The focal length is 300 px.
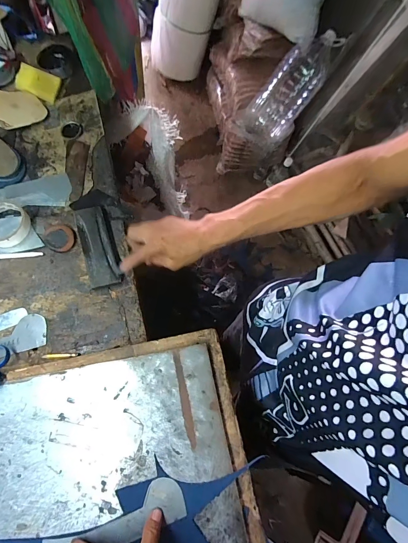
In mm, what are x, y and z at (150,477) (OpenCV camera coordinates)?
(-76, 293, 399)

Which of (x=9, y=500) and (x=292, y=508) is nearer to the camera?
(x=9, y=500)

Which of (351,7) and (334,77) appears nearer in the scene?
(334,77)

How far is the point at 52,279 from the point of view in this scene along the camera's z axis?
1.647 feet

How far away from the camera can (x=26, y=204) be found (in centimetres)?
56.0

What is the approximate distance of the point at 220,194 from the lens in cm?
158.6

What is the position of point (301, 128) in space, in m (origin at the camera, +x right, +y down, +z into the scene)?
(0.428, -0.640, 1.470)

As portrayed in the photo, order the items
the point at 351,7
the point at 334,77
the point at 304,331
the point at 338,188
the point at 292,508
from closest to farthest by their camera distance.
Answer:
the point at 304,331 → the point at 338,188 → the point at 292,508 → the point at 334,77 → the point at 351,7

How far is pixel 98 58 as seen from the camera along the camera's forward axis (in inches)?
24.76

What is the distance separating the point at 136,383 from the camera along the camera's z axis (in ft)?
1.42

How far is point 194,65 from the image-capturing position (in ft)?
5.63

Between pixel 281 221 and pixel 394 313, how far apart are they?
0.696 feet

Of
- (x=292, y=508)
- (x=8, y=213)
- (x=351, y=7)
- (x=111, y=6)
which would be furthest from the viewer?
(x=351, y=7)

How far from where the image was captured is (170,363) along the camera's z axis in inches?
17.28

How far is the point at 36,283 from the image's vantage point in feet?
1.63

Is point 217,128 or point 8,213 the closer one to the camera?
point 8,213

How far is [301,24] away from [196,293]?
1.16 m

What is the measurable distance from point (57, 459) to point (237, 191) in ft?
4.67

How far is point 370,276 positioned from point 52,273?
473mm

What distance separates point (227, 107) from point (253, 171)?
0.35 meters

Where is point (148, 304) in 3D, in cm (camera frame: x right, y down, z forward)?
(-24.8, 14.8, 127.2)

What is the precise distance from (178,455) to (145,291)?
3.057ft

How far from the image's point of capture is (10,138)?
601 mm
